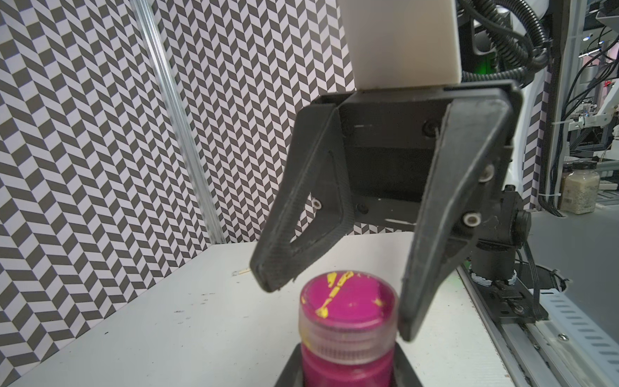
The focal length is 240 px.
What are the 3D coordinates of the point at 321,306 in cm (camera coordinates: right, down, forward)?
(0.4, 3.2, 6.7)

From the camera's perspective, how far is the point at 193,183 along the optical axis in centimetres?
75.6

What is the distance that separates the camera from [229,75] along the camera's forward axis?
69.4 centimetres

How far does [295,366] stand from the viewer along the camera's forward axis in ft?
0.229

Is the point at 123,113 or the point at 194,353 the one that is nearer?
the point at 194,353

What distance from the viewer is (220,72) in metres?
0.699

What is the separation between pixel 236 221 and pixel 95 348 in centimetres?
42.7

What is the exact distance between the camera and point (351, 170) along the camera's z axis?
13.4 centimetres

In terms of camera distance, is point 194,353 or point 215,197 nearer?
point 194,353

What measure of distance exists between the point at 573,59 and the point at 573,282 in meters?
0.452

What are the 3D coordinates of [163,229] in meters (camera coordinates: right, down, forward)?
(-0.375, 0.093, 0.651)

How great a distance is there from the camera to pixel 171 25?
0.695m

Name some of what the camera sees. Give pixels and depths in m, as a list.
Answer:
- small magenta paint jar (345, 379): 0.061 m

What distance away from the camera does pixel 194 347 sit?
1.189ft

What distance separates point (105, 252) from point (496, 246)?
72.4 cm

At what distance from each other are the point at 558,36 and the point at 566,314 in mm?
536

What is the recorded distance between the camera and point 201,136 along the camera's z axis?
29.55 inches

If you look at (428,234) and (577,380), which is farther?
(577,380)
